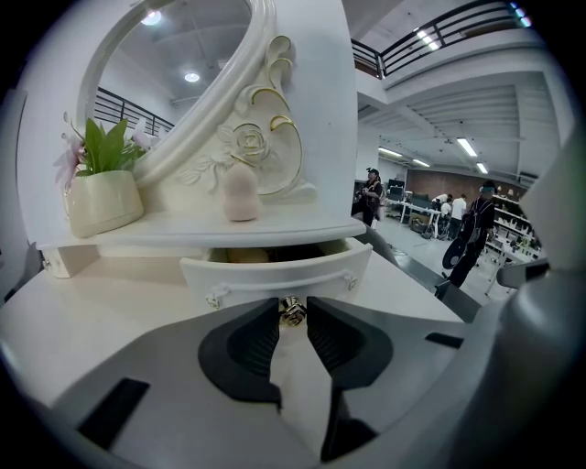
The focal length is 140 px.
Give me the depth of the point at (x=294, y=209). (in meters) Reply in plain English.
In camera coordinates, the point at (x=294, y=209) has a depth of 0.202 meters.
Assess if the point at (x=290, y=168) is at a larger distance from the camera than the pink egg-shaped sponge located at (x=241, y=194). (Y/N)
Y
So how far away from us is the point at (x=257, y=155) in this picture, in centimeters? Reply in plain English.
Along the camera's viewing axis, the point at (x=257, y=155) is 18.4 centimeters out.
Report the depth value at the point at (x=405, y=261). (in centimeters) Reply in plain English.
The point at (x=405, y=261) appears at a camera distance of 168.2 centimeters.
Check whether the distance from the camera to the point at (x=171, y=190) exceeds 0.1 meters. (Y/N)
Y
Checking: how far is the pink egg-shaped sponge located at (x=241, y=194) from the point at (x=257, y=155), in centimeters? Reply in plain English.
The estimated distance from the point at (x=257, y=155) to the pink egg-shaped sponge located at (x=241, y=194) is 9.5 centimeters.
